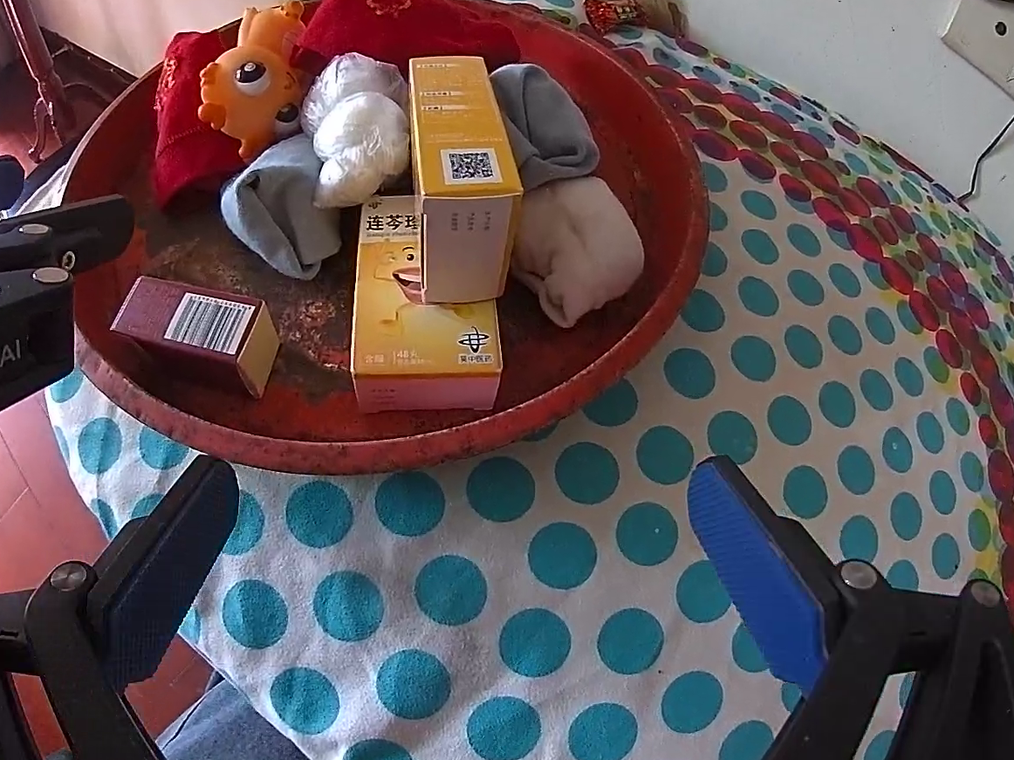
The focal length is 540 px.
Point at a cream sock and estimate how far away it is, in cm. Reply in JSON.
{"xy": [578, 245], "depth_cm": 19.5}
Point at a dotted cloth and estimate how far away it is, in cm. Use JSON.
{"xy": [552, 585], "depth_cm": 16.5}
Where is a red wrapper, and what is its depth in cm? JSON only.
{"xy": [613, 11], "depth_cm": 37.1}
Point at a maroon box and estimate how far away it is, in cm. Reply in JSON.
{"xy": [195, 332], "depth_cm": 17.9}
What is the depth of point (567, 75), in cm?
31.7
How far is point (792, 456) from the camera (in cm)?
19.3
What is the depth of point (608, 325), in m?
0.215
